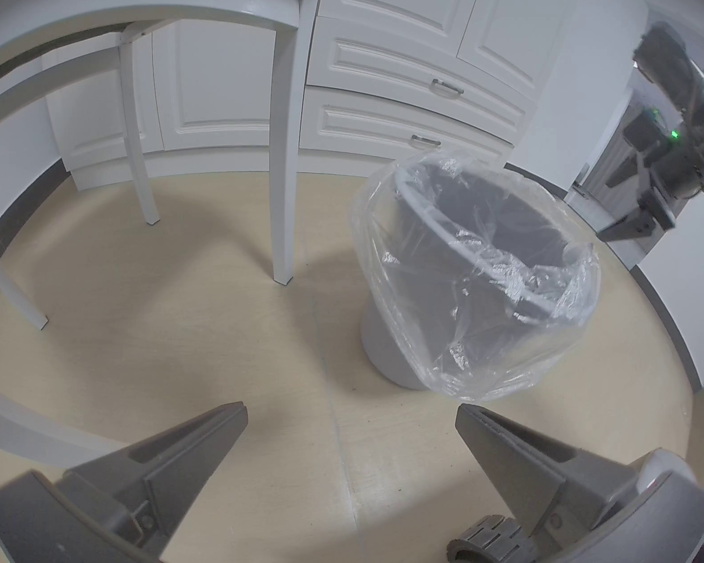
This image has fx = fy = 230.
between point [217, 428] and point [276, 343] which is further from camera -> Point [276, 343].
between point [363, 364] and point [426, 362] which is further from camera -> Point [363, 364].
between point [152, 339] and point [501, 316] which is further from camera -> Point [152, 339].
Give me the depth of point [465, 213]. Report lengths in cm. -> 27.5 cm.
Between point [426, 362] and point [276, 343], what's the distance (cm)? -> 22.5 cm.
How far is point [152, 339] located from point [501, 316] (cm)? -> 41.9 cm.
